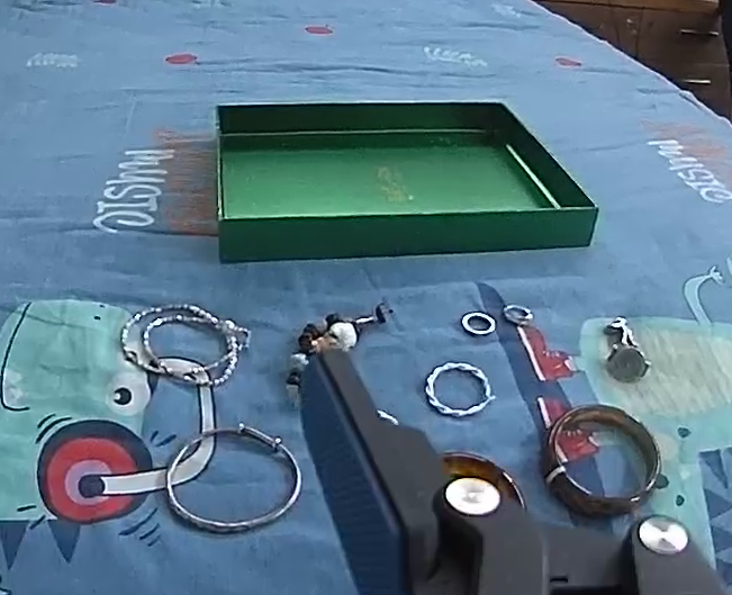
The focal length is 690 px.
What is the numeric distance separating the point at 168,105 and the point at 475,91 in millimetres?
379

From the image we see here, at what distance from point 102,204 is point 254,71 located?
1.219 ft

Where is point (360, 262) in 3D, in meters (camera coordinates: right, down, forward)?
(-0.004, -0.025, 0.503)

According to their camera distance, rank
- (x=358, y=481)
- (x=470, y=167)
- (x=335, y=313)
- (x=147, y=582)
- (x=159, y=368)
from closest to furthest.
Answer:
1. (x=358, y=481)
2. (x=147, y=582)
3. (x=159, y=368)
4. (x=335, y=313)
5. (x=470, y=167)

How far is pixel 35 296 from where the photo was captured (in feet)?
1.440

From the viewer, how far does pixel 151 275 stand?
473mm

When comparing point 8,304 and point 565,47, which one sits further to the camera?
point 565,47

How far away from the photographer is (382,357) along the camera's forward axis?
0.434m

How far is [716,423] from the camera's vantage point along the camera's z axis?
0.406 metres

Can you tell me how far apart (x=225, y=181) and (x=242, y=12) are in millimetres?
624

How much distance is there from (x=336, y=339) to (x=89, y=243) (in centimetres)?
21.2

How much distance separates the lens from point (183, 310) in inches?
17.69

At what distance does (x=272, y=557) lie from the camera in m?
0.321

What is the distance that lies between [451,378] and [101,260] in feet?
0.863

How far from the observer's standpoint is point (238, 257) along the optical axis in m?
0.489

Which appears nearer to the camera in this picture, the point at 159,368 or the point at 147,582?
the point at 147,582

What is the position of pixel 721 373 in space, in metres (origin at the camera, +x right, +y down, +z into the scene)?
(0.256, 0.062, 0.442)

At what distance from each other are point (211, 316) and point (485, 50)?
714mm

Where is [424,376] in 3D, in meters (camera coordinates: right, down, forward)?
(0.037, 0.048, 0.425)

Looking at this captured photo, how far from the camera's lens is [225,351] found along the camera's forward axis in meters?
0.427

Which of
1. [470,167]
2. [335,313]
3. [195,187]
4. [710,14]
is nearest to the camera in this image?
[335,313]

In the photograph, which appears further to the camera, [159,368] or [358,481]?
[159,368]

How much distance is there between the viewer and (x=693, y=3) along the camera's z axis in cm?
185.1
